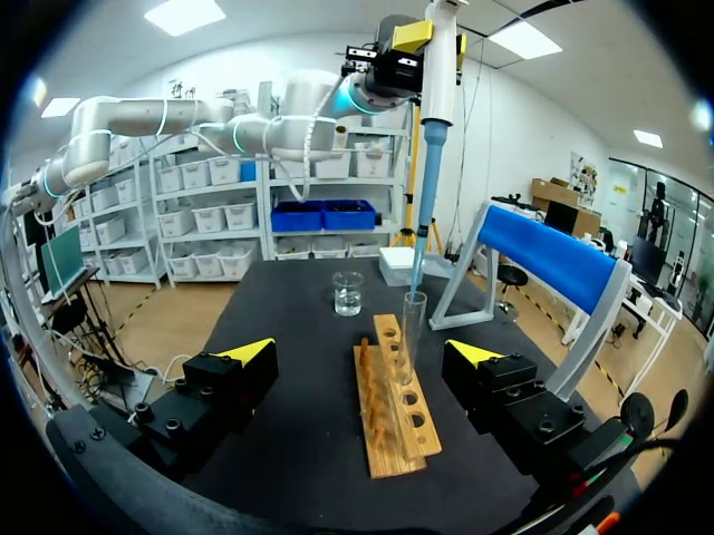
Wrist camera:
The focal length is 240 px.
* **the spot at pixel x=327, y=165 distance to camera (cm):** 165.6
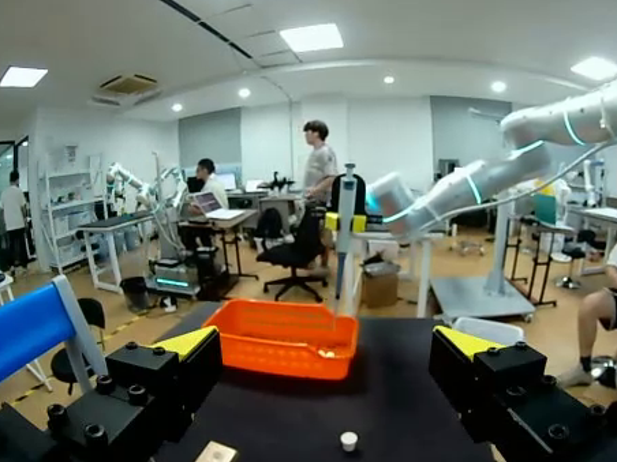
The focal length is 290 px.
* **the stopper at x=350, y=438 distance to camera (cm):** 32.1
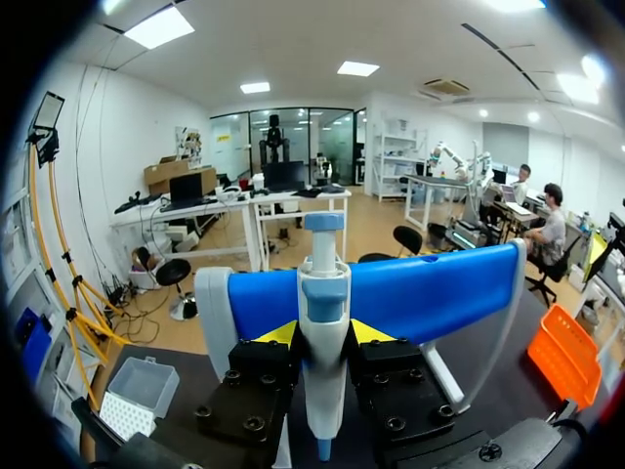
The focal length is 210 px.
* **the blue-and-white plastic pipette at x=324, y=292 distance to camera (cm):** 8.6
